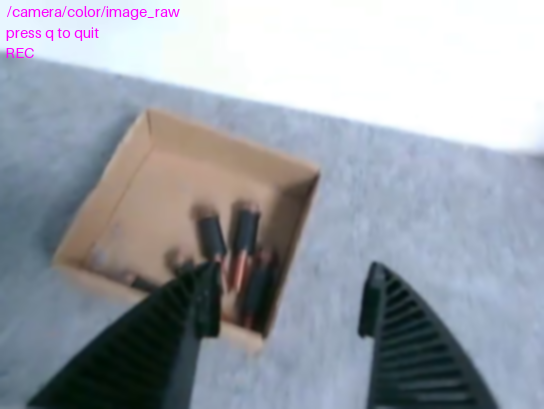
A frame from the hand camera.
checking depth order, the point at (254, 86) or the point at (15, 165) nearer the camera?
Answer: point at (15, 165)
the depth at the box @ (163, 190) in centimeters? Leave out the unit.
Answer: 41.0
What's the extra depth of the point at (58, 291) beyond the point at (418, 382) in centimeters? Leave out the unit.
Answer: 27.2
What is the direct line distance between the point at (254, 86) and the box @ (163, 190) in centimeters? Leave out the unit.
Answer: 14.2
